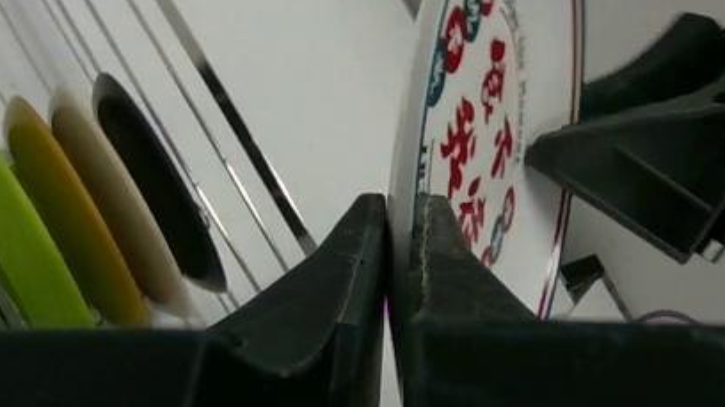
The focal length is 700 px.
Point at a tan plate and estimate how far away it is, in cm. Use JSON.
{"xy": [102, 169], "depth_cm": 33.0}
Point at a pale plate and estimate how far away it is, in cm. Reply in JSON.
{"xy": [500, 48], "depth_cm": 20.2}
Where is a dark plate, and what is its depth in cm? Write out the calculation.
Position in the image: (128, 132)
Opposite edges: (99, 77), (219, 290)
Size in pixels = √((219 - 99)² + (290 - 77)²) = 244 px
Actual size ≈ 13.9 cm
Distance from the camera = focal length × actual size / size in pixels = 700 × 13.9 / 244 = 39.9 cm
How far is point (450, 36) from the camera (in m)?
0.162
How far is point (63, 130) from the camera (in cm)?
34.2
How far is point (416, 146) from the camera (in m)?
0.131
